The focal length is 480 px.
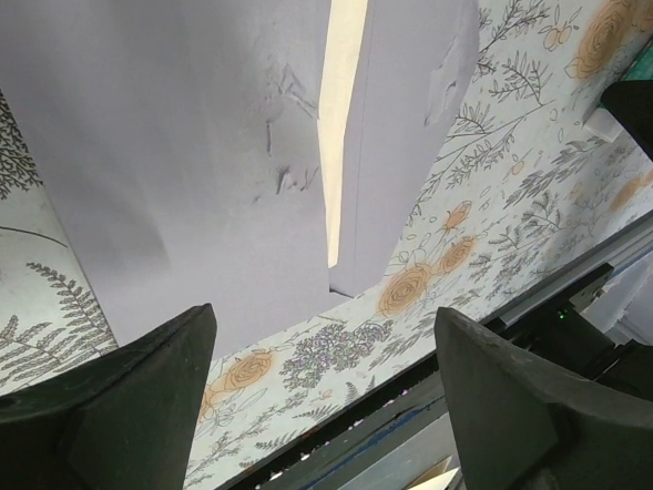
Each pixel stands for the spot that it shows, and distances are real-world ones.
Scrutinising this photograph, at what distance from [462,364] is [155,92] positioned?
110 mm

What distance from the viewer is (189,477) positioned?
28.3 centimetres

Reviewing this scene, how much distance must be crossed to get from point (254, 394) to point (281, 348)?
0.036 m

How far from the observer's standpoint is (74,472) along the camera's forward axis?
6.9cm

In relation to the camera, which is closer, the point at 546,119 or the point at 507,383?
the point at 507,383

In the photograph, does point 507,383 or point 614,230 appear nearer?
point 507,383

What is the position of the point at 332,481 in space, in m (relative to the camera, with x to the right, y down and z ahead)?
(0.005, 0.221, 0.439)

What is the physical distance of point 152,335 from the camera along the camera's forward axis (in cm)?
11.5

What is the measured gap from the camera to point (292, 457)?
360 millimetres

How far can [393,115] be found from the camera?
185 millimetres

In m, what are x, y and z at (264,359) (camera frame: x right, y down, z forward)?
(-0.033, 0.061, 0.251)

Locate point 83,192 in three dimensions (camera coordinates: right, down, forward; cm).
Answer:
(-7.1, -1.5, 13.9)

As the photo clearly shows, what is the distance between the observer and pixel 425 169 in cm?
22.1

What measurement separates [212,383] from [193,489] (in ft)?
0.360

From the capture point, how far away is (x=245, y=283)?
0.197 meters

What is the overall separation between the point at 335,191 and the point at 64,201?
0.322ft

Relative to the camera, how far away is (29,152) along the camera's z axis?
124 millimetres

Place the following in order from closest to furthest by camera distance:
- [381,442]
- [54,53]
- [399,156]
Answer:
[54,53] < [399,156] < [381,442]

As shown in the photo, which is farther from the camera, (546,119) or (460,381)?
(546,119)

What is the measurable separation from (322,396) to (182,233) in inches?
7.53

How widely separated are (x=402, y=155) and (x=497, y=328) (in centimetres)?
28.8

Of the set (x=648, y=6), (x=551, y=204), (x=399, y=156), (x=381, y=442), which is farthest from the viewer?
(x=381, y=442)

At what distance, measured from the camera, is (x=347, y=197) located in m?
0.202
